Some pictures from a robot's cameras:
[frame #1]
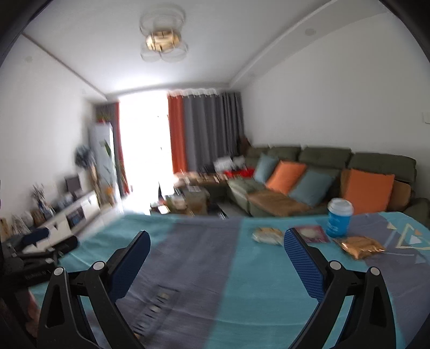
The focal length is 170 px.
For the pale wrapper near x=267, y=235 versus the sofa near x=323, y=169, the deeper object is the sofa.
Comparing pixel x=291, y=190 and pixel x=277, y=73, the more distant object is pixel x=277, y=73.
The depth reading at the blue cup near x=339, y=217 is 0.9 feet.
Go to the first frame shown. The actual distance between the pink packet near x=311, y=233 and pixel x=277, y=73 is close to 9.5 feet.
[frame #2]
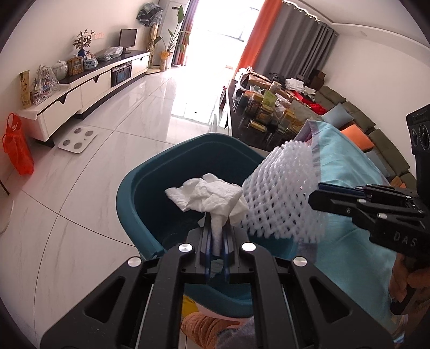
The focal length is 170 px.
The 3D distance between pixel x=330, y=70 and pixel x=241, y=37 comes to 6.7 feet.
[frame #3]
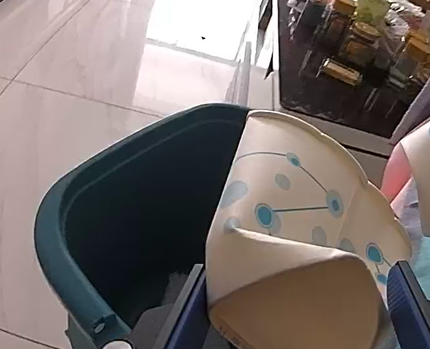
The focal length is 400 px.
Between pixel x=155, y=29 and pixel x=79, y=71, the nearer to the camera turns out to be pixel x=79, y=71.
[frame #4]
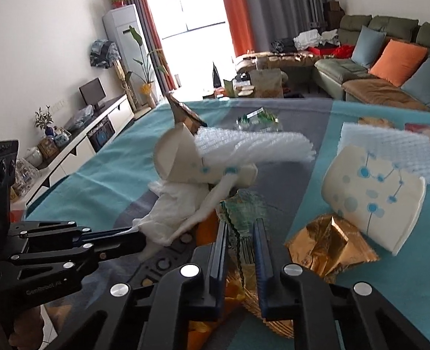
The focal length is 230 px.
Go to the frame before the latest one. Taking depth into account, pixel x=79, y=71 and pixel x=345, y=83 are 3.1 feet apart.
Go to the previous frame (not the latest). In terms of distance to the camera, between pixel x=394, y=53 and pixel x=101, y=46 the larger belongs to pixel x=101, y=46.
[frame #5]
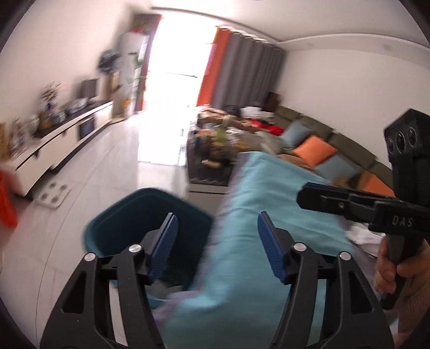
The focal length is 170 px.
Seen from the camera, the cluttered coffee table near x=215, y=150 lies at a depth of 3.5 feet.
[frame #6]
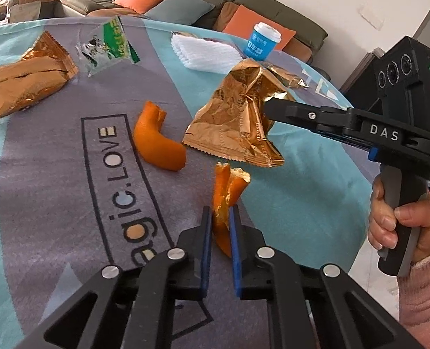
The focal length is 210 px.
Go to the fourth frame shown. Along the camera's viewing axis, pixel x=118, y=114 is 8.5 feet out.
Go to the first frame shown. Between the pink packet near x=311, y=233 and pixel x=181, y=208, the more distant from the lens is pixel x=181, y=208.
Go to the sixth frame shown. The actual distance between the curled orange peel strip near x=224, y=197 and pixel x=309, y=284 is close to 0.2 feet.
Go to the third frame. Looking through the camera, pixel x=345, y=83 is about 3.2 feet away.
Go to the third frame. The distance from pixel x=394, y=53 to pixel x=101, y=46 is 3.7 feet.
